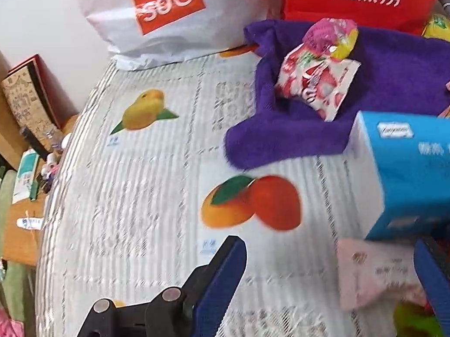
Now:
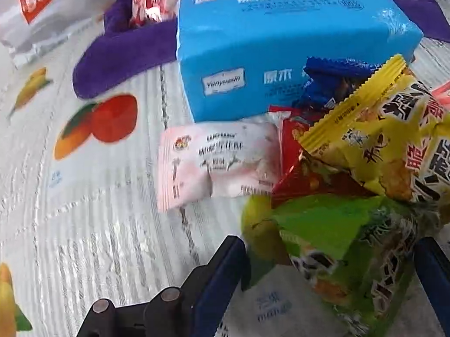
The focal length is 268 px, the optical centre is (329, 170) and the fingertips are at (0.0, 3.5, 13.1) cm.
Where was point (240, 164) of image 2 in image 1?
[407, 285]
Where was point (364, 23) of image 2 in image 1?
out of view
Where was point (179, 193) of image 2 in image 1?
[361, 300]
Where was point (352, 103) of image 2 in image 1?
out of view
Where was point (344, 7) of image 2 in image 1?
out of view
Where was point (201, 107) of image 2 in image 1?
[376, 232]
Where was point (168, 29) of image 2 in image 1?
[333, 128]
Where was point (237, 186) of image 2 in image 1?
[398, 297]
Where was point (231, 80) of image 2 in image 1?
[407, 221]
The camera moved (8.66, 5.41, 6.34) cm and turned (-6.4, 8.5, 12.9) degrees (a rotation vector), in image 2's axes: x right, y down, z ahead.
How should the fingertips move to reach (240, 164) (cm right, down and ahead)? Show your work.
Match in image 1: (407, 285)
Lens distortion: too large to triangulate
Depth ≈ 12.4 cm
Right of the camera ≈ -4.3 cm
Down from the camera ≈ -0.3 cm
From the fingertips = (right, down, depth) - fingertips = (-4.3, -0.3, 12.4) - (0.0, 3.5, 13.1) = (-4.3, -3.8, -0.7) cm
Between the fingers? no
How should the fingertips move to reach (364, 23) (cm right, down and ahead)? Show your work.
Match in image 1: out of view, so can't triangulate
Depth ≈ 14.1 cm
Right of the camera ≈ 2.1 cm
Down from the camera ≈ -8.7 cm
From the fingertips = (right, down, depth) - fingertips = (2.1, -8.7, 14.1) - (0.0, 3.5, 13.1) = (2.1, -12.2, 1.0) cm
Between the fingers? no
